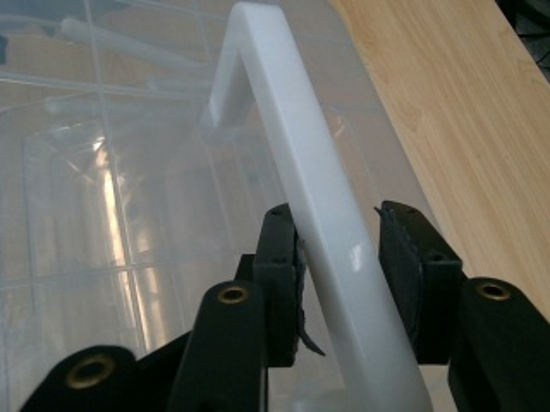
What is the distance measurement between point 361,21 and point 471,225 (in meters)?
0.278

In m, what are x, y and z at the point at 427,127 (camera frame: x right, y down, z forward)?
(0.165, -0.085, 0.390)

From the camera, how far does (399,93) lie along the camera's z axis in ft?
1.337

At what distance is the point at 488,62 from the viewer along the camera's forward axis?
42.2 centimetres

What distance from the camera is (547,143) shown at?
0.382 meters

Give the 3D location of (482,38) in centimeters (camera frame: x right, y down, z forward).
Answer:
(25.5, -20.6, 43.6)

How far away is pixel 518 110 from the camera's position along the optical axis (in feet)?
1.302

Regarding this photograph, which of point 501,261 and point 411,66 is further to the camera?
point 411,66

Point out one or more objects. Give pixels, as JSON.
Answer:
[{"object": "handle", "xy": [306, 155]}]

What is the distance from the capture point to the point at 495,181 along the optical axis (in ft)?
1.203

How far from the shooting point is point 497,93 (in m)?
0.406

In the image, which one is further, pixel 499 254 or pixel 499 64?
pixel 499 64

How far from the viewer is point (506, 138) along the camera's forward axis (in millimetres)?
385

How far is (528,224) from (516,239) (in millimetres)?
23

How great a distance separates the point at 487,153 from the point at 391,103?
11.6 centimetres

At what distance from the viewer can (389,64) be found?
42.3cm

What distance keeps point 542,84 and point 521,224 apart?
7.28 inches

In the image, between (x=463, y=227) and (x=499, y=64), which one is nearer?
(x=463, y=227)
